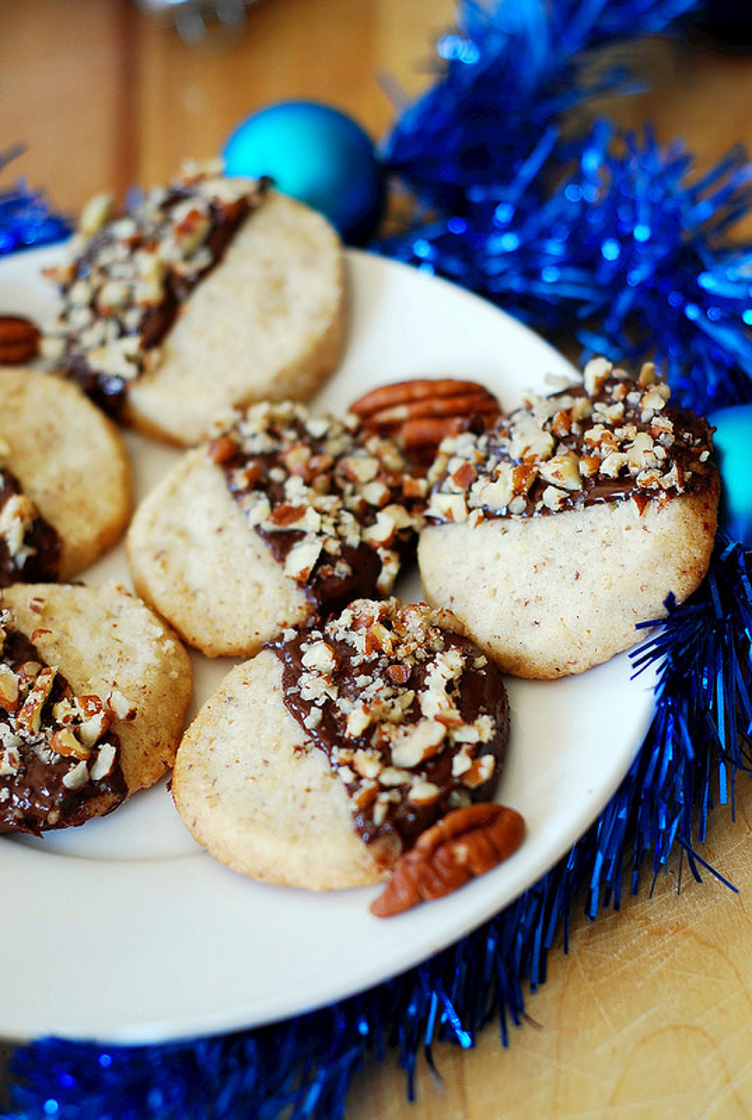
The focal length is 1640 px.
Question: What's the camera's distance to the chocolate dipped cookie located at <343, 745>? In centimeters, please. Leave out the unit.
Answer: 29.0

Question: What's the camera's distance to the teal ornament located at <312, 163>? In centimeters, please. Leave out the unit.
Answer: 38.6

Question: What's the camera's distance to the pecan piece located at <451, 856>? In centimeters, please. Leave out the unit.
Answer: 27.8

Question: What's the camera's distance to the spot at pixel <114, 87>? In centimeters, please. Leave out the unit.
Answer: 46.7

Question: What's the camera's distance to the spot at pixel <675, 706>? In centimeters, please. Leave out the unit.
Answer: 30.1

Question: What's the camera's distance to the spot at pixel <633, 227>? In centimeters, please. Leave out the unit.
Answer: 37.0

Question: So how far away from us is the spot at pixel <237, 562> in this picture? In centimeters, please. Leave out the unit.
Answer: 32.5

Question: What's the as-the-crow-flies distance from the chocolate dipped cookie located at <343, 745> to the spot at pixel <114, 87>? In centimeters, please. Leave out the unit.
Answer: 25.3

